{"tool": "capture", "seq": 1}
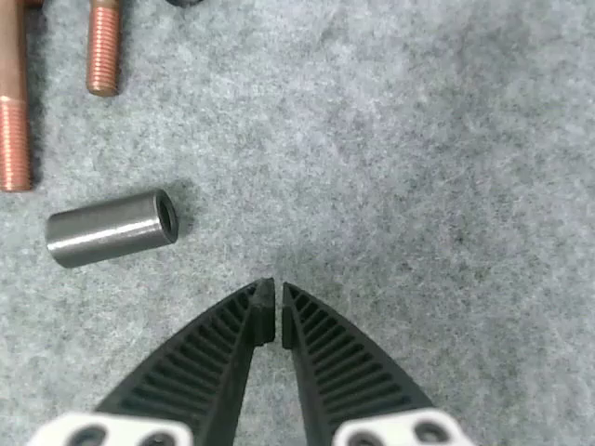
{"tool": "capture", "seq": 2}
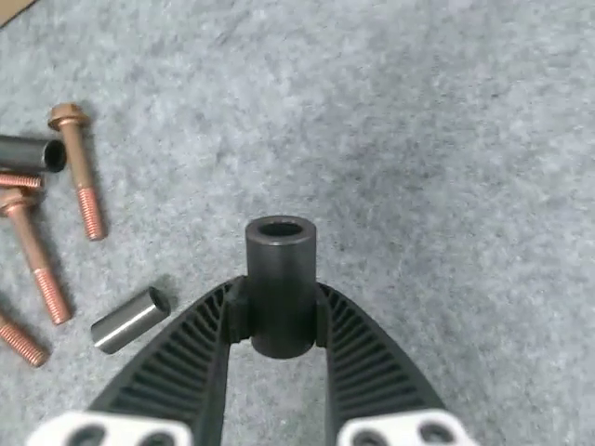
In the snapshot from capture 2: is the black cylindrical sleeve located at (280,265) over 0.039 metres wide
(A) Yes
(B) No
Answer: B
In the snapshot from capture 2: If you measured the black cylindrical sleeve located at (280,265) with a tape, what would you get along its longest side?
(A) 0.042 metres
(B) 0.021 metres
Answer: A
